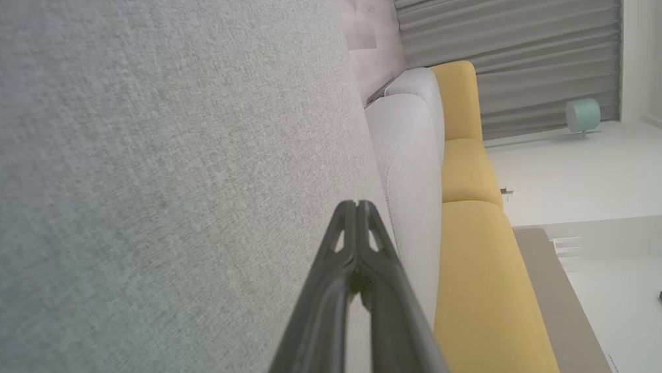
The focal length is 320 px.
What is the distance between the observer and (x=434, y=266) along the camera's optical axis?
0.917 metres

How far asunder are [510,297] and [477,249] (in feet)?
0.940

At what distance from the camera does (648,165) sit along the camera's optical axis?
207.3 cm

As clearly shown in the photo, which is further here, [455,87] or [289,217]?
[455,87]

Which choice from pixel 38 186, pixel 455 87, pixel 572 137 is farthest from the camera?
pixel 572 137

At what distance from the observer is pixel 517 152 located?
2958 mm

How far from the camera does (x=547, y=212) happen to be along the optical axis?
6.210 ft

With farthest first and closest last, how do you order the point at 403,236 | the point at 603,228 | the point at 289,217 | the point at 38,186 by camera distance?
the point at 603,228 > the point at 403,236 > the point at 289,217 > the point at 38,186

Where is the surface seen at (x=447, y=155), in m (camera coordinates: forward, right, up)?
(2.341, 0.869, 0.231)

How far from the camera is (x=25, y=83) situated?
0.093 meters

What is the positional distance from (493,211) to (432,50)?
2388mm

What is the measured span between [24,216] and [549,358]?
109.9cm

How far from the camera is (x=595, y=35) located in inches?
108.87

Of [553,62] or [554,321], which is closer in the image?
[554,321]

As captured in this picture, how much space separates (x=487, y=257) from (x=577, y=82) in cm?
286.7

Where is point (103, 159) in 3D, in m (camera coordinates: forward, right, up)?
(0.109, -0.075, 0.009)

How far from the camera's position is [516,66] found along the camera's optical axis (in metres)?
3.116

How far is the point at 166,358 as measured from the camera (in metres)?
0.122

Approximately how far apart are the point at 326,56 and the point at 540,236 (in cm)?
190.1

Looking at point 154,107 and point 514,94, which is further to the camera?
point 514,94

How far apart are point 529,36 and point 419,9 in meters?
1.110

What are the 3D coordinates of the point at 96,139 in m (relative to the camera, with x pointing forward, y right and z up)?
(0.108, -0.076, 0.015)

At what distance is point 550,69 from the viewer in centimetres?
301.6
